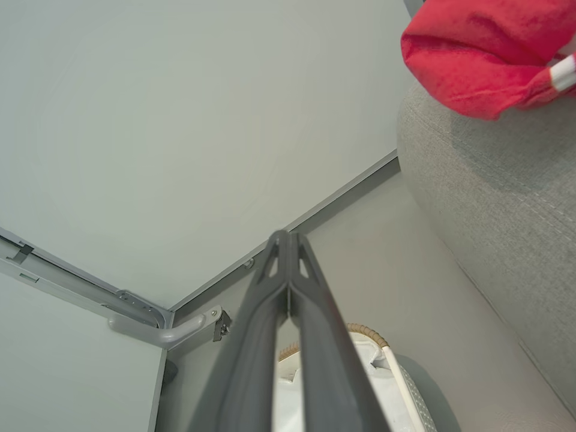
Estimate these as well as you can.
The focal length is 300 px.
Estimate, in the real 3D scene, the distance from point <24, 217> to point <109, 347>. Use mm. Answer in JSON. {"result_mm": 368}
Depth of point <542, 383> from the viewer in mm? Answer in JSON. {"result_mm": 373}
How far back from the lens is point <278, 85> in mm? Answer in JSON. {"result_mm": 580}
